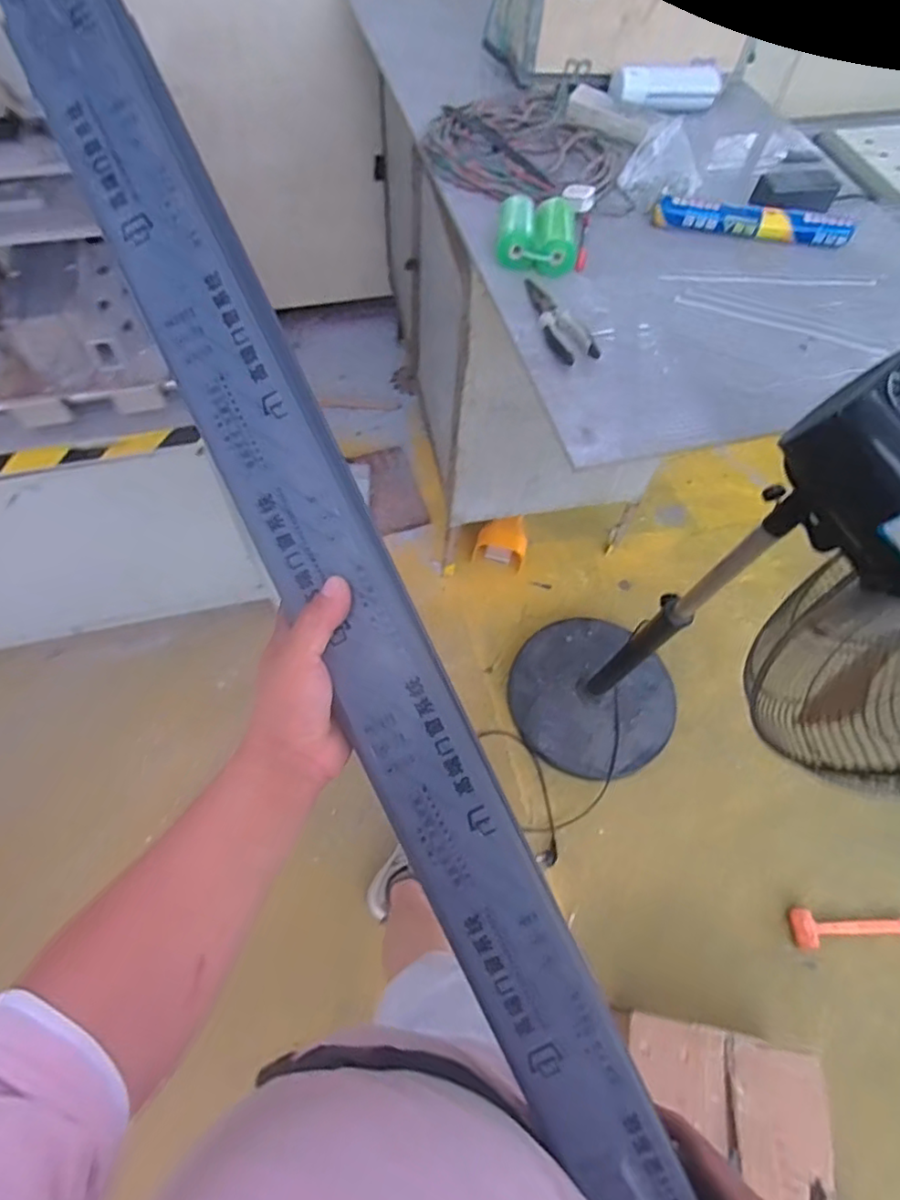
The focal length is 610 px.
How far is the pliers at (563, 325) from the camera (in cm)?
85.6
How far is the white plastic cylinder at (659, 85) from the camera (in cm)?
113.9
